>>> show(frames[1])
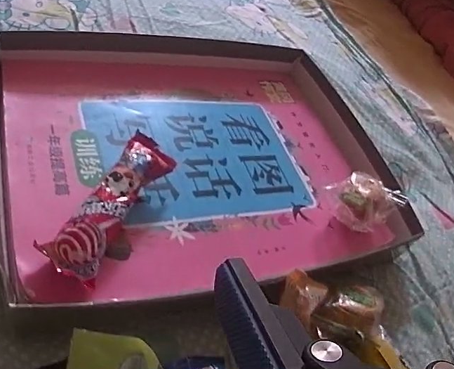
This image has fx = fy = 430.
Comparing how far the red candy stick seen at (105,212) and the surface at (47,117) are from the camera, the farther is the surface at (47,117).
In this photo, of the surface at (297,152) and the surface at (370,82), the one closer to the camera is the surface at (297,152).
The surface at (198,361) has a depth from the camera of 8.6in.
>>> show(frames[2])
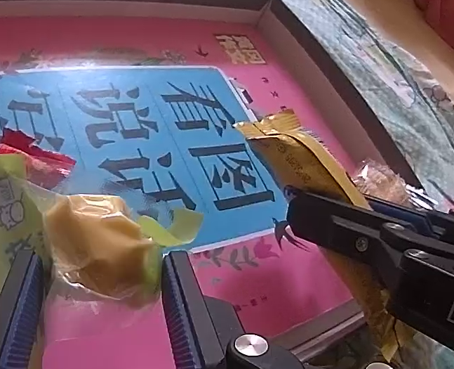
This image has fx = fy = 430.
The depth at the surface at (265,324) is 7.1in.
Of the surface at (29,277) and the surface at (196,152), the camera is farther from the surface at (196,152).
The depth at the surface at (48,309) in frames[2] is 4.1in.
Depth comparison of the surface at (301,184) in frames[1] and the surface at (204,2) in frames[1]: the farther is the surface at (204,2) in frames[1].
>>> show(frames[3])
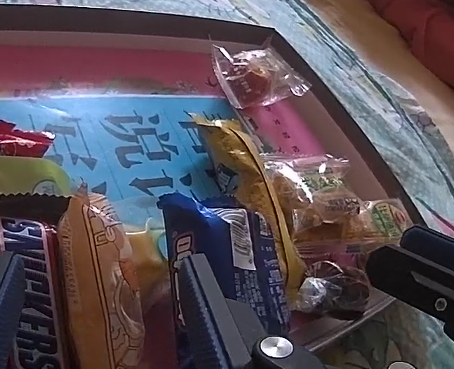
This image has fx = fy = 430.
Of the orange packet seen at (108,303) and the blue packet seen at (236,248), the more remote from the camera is the blue packet.
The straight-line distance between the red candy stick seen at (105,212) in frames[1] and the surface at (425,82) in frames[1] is 22.3in.
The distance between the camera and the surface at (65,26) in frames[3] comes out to 9.5in.
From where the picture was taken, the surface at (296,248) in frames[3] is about 8.3in away.
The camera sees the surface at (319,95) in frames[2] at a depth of 11.4in.
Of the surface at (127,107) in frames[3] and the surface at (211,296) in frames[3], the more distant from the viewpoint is the surface at (127,107) in frames[3].
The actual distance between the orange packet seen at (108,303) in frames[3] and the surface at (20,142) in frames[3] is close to 3.2in.
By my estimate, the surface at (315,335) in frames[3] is 8.0in from the camera.
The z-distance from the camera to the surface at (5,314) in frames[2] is 3.2in.
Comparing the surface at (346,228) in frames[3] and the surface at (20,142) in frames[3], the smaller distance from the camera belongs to the surface at (20,142) in frames[3].
